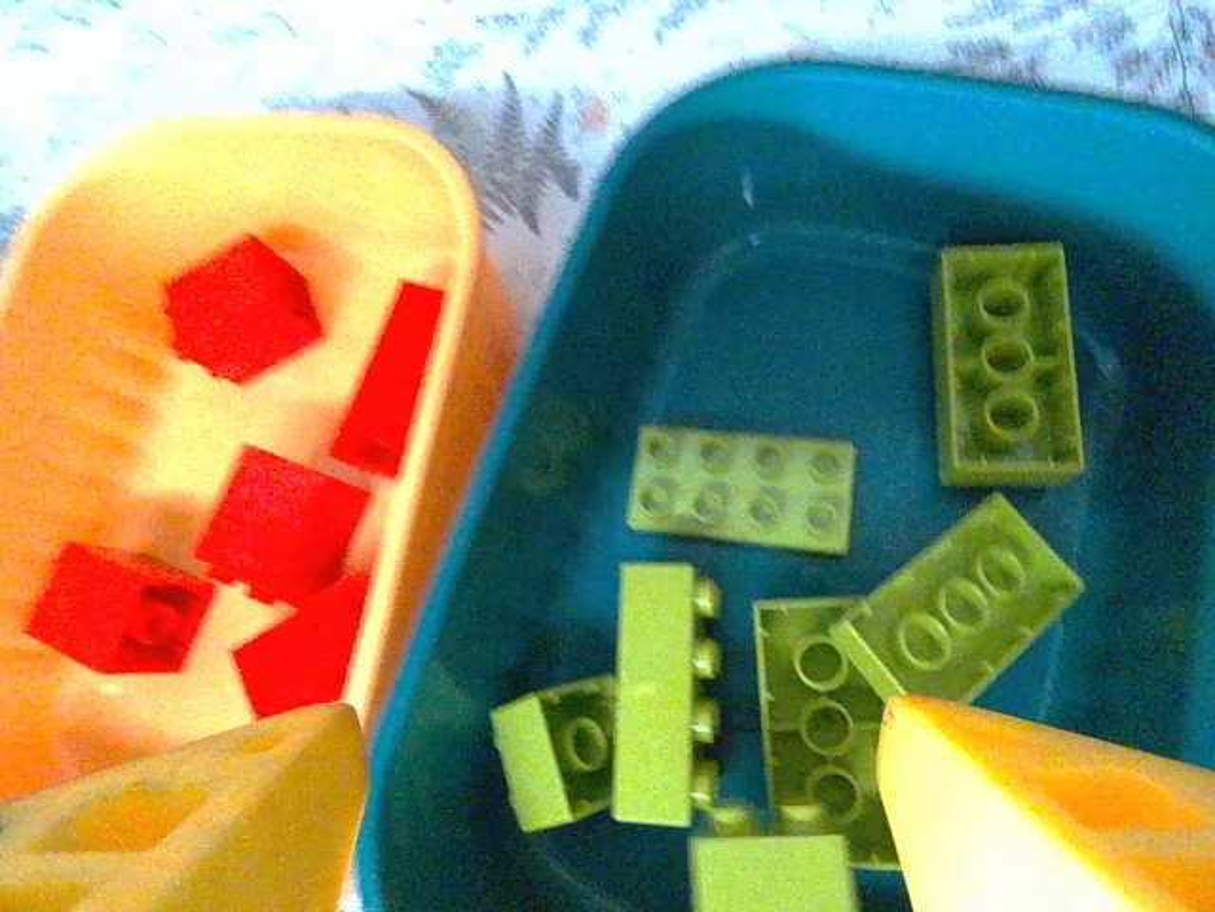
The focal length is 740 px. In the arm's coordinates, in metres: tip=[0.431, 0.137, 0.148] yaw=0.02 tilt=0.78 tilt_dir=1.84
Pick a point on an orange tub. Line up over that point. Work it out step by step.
Orange tub: at (120, 436)
Going straight down, the gripper lands at: (711, 715)
Offset right in the image ≈ -0.213 m
Offset up in the image ≈ 0.097 m
Image right, in the arm's axes = (cos(yaw), sin(yaw)) = (cos(0.02), sin(0.02)) = (1.000, 0.020)
Image up, in the arm's axes = (-sin(yaw), cos(yaw)) = (-0.020, 1.000)
Move = offset right * image right + offset up * image up = -0.213 * (1.000, 0.020) + 0.097 * (-0.020, 1.000) = (-0.215, 0.093) m
New position = tip + move = (0.431, 0.137) + (-0.215, 0.093) = (0.216, 0.230) m
Distance to move = sqrt((-0.215)^2 + 0.093^2) = 0.234 m
Lined up already (within 0.02 m)? 0.234 >= 0.02, so no
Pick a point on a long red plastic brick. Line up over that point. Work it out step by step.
Long red plastic brick: at (373, 432)
Going straight down, the gripper lands at: (711, 715)
Offset right in the image ≈ -0.103 m
Offset up in the image ≈ 0.086 m
Image right, in the arm's axes = (cos(yaw), sin(yaw)) = (cos(0.02), sin(0.02)) = (1.000, 0.020)
Image up, in the arm's axes = (-sin(yaw), cos(yaw)) = (-0.020, 1.000)
Move = offset right * image right + offset up * image up = -0.103 * (1.000, 0.020) + 0.086 * (-0.020, 1.000) = (-0.105, 0.084) m
New position = tip + move = (0.431, 0.137) + (-0.105, 0.084) = (0.326, 0.221) m
Distance to move = sqrt((-0.105)^2 + 0.084^2) = 0.134 m
Lined up already (within 0.02 m)? 0.134 >= 0.02, so no
